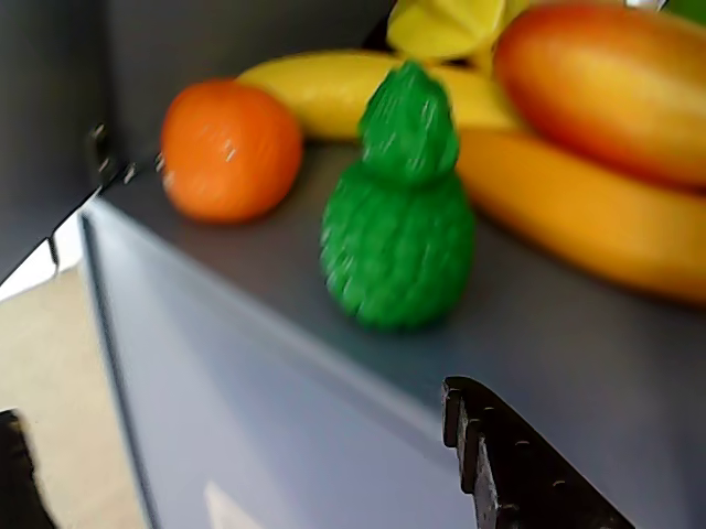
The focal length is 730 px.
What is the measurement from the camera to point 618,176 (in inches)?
8.85

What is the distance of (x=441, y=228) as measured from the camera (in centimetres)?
18.7

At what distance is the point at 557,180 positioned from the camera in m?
0.23

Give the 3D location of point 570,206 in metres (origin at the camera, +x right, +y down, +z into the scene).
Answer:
(0.061, -0.017, 0.228)

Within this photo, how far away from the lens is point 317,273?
0.784 ft

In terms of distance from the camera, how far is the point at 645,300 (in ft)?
0.73

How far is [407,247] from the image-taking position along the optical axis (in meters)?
0.19

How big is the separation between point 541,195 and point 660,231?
1.62 inches

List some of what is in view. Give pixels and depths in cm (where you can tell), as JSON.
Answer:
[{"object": "mango", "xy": [612, 89]}, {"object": "bananas", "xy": [574, 203], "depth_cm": 22.8}, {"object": "pineapple", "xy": [399, 211], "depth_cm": 18.5}, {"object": "orange", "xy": [230, 149]}]

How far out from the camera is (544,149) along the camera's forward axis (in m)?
0.24

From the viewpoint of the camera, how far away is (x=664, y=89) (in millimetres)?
204

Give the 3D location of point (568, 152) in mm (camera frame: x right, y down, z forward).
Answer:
(63, -36, 238)
